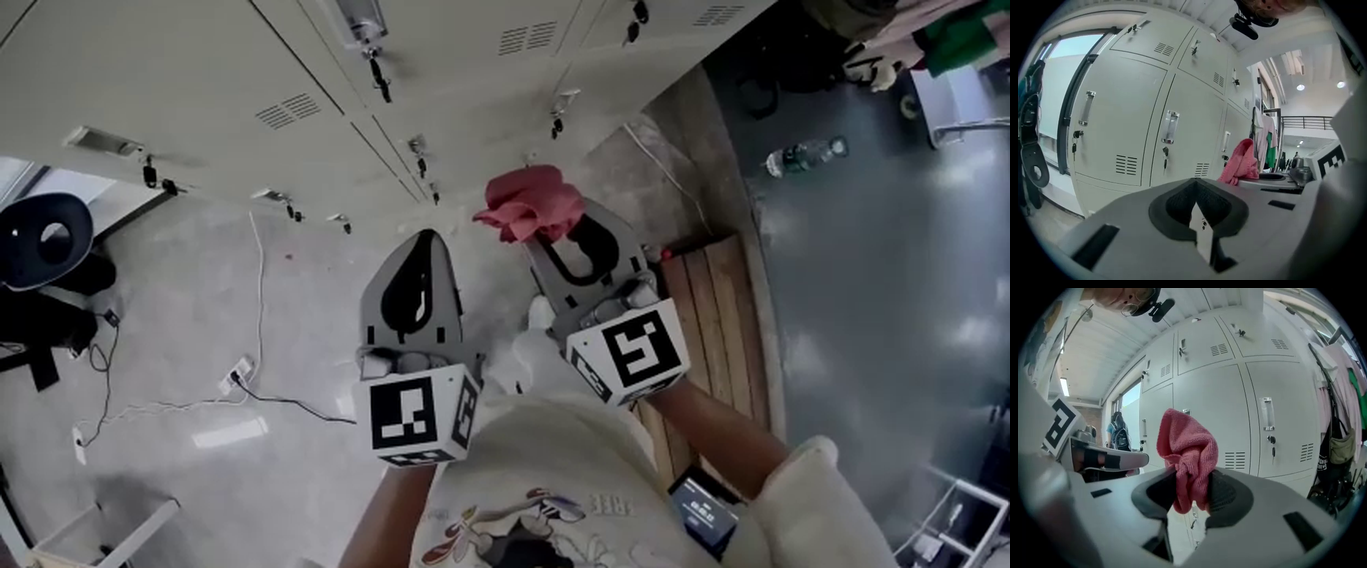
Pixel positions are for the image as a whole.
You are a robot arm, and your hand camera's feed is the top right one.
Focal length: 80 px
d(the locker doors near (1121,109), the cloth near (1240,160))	33 cm
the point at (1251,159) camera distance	13 cm
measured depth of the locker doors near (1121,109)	19 cm
